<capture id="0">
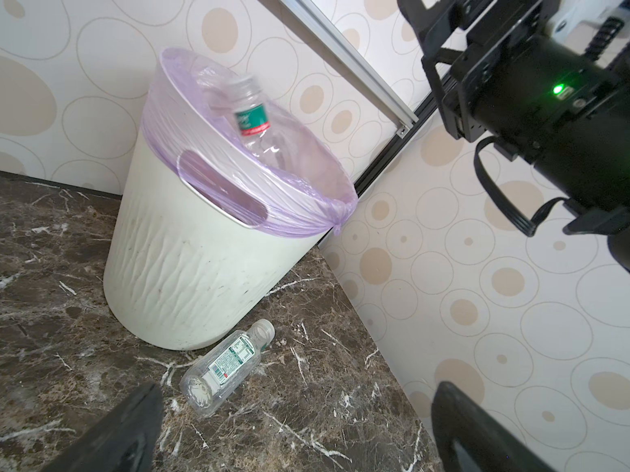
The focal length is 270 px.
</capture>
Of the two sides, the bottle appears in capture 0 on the left.
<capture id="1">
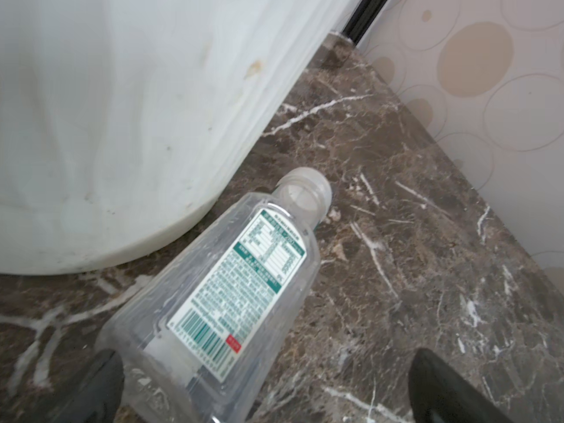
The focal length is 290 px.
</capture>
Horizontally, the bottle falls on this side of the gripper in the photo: left
